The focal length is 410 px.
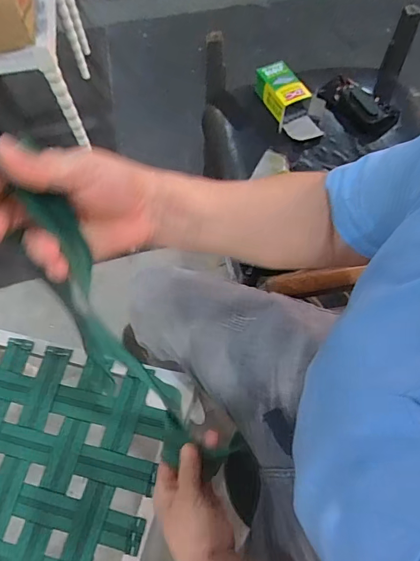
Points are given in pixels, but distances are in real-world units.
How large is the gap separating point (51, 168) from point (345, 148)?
67.1 cm

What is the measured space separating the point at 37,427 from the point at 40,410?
1.02 inches

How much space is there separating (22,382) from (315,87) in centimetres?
79.6

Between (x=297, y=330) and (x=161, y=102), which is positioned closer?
(x=297, y=330)

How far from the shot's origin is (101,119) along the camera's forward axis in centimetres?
151.0

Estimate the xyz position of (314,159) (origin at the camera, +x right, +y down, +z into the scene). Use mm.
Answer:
(205, -238, 814)

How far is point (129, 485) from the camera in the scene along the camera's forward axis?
2.007ft

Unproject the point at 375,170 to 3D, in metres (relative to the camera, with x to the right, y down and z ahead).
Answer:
(0.156, -0.104, 0.390)

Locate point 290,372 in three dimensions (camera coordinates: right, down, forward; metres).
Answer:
(0.105, 0.119, 0.537)

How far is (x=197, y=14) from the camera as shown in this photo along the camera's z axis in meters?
1.773

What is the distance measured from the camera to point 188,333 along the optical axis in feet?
2.005

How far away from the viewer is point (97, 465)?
2.056ft

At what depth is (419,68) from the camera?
5.114 ft

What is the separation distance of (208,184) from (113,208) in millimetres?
101

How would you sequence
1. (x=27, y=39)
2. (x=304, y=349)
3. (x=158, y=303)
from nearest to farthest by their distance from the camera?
(x=304, y=349) → (x=158, y=303) → (x=27, y=39)

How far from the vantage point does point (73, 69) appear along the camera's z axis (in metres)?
1.492

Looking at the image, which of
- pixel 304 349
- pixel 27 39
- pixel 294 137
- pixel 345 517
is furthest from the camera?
pixel 27 39

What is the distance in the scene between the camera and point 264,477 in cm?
54.5

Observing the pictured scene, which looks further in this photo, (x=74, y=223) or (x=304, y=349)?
(x=304, y=349)

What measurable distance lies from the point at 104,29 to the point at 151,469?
1684 millimetres

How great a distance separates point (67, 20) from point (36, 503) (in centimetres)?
142.8

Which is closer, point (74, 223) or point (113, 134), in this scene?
point (74, 223)

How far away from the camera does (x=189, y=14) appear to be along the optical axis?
69.07 inches
